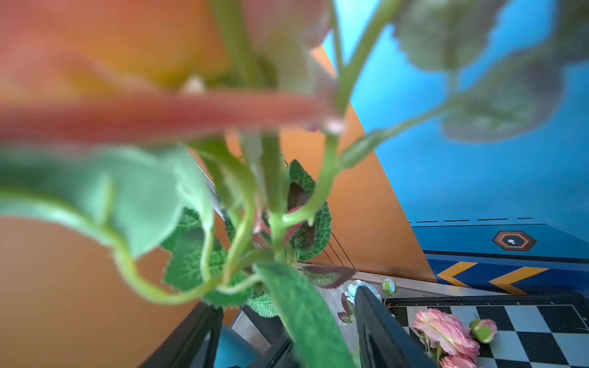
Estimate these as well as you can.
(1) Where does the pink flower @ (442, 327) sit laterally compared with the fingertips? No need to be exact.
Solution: right 0.22 metres
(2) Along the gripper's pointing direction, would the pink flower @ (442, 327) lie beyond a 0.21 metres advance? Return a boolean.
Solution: false
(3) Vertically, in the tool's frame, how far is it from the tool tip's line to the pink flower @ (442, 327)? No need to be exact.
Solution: down 0.22 metres
